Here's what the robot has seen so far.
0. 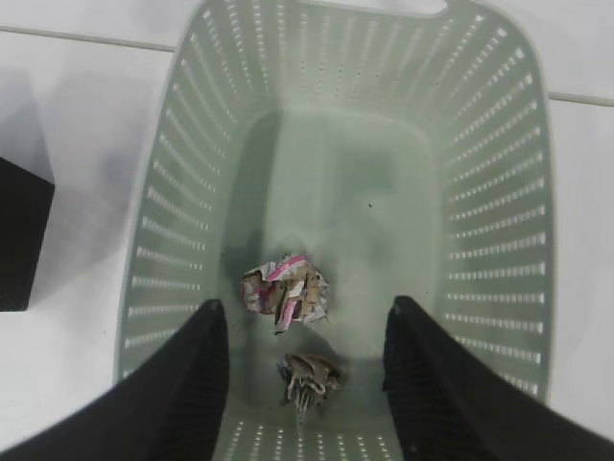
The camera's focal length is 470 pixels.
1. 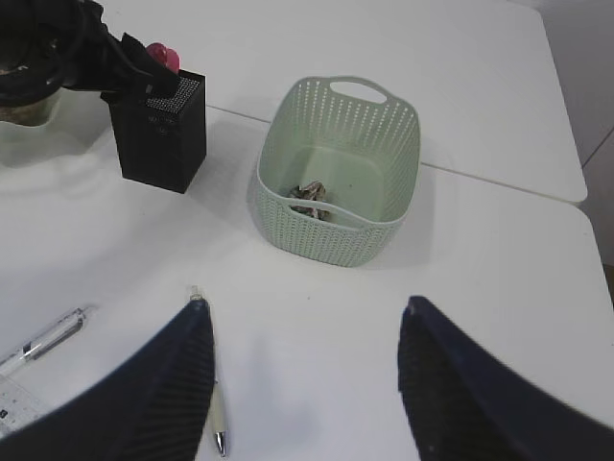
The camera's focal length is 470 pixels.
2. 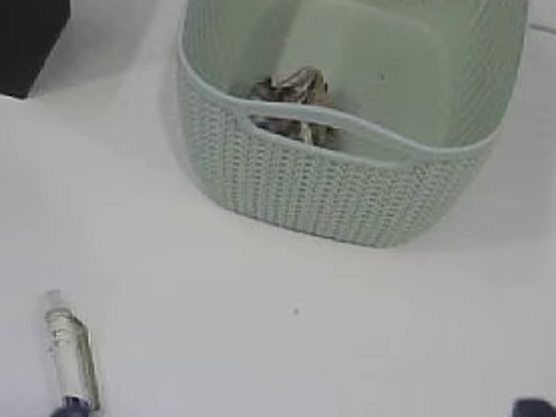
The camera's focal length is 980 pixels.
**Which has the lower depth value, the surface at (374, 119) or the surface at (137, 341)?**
surface at (137, 341)

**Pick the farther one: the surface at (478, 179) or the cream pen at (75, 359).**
surface at (478, 179)

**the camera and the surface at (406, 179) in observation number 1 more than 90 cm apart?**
No

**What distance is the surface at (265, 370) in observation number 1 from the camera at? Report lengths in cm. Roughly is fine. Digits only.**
40

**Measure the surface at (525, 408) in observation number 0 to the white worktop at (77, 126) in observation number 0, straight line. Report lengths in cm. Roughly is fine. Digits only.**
27

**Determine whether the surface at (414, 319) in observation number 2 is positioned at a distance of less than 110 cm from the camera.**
Yes

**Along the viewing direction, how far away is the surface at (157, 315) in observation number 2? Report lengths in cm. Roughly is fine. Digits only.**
45

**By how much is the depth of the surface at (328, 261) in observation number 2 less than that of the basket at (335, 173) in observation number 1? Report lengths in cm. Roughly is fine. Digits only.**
10

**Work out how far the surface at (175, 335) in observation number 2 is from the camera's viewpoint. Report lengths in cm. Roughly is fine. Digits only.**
44

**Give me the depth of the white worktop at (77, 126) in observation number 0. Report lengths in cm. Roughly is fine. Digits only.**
27

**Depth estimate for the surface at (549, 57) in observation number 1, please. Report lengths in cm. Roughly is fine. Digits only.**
85

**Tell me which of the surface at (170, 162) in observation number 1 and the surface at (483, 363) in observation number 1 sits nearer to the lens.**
surface at (483, 363) in observation number 1

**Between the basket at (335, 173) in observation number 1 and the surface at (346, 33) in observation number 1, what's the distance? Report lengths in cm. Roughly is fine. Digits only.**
34

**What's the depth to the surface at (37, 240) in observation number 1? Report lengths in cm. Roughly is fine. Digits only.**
45

